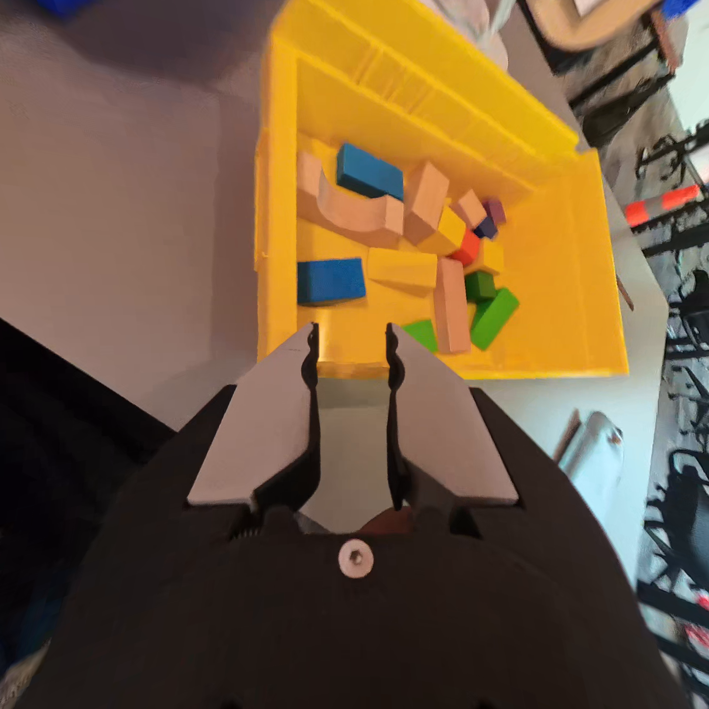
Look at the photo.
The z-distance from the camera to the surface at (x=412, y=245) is 27.3 centimetres.
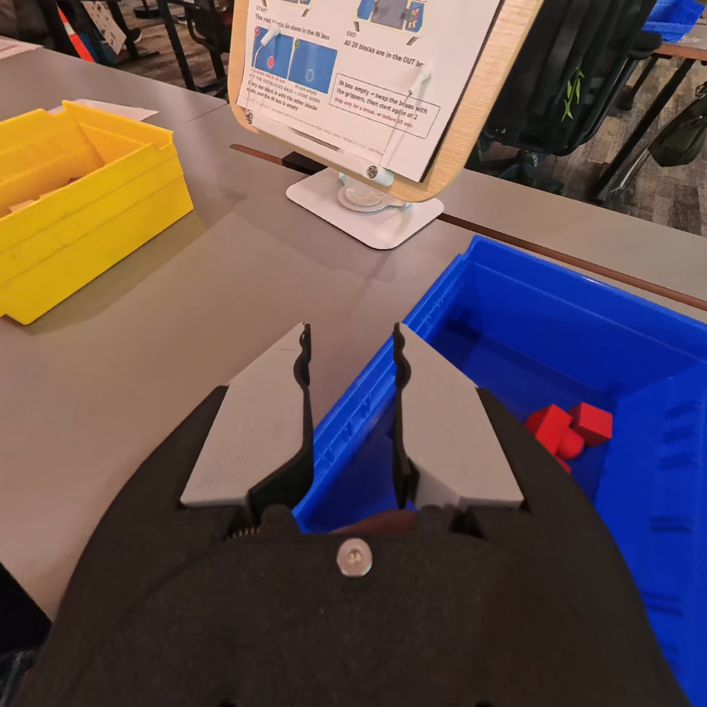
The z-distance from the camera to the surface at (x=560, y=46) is 109.2 centimetres.
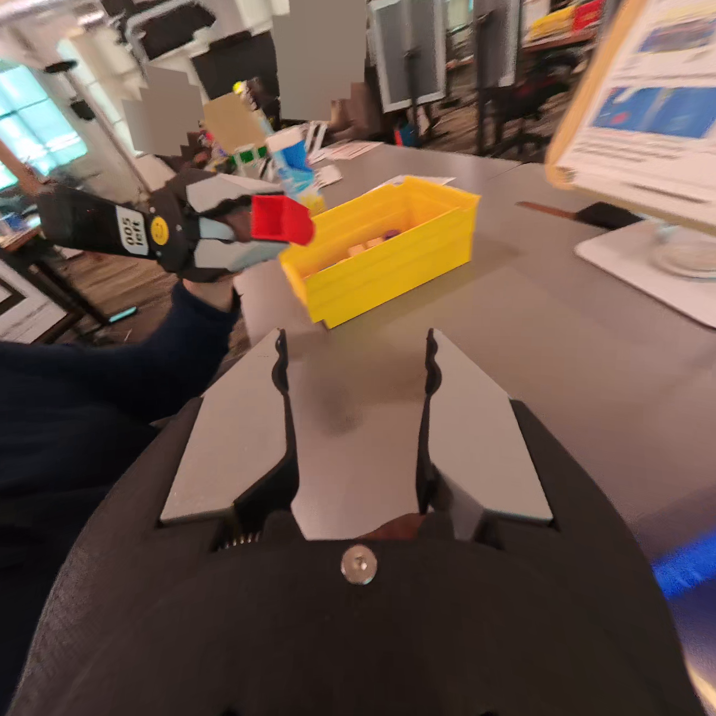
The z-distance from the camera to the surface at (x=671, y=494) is 22.6 centimetres.
